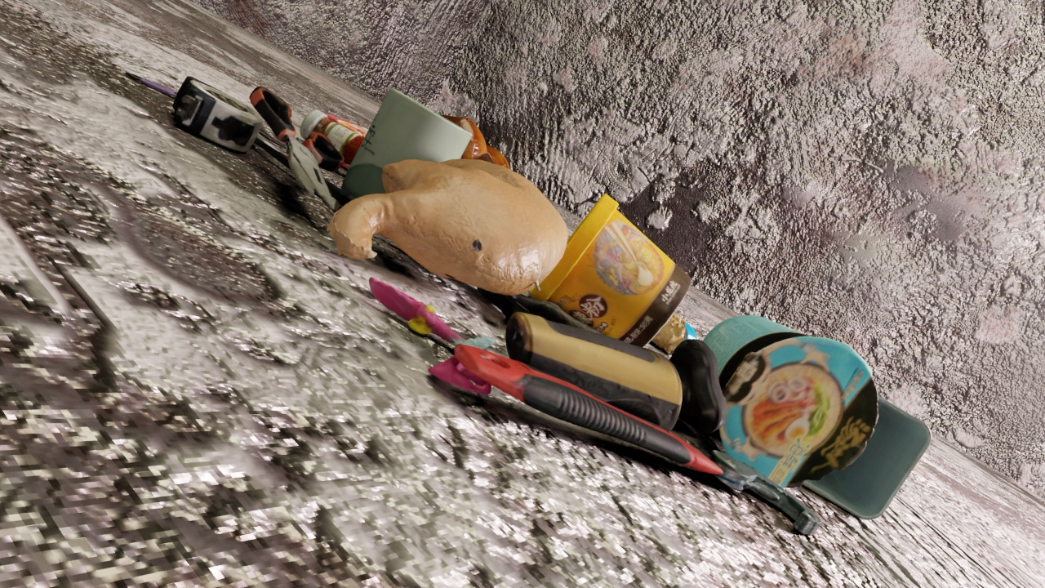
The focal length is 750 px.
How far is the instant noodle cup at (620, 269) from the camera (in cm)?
70.7
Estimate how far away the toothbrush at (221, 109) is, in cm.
71.1
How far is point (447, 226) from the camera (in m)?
0.504
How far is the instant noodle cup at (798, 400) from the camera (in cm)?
56.1
